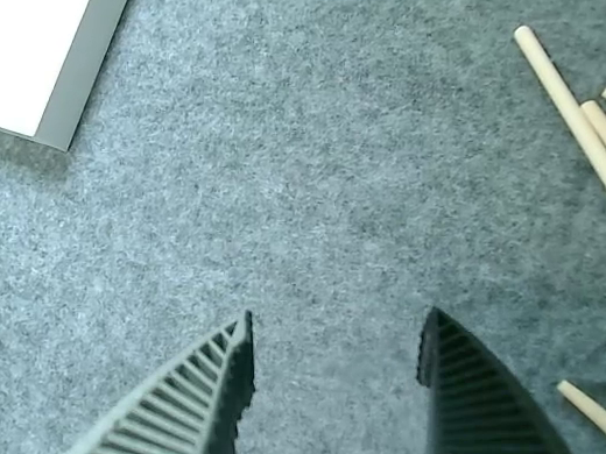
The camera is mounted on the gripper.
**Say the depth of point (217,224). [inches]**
It's 9.0 inches away.

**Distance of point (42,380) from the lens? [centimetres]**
It's 24.5 centimetres away.

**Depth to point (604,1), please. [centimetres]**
It's about 19.0 centimetres away.

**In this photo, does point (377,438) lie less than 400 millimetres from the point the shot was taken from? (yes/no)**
Yes

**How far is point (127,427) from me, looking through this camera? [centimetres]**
Looks like 9.3 centimetres.

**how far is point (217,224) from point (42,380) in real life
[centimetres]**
The distance is about 11.4 centimetres.

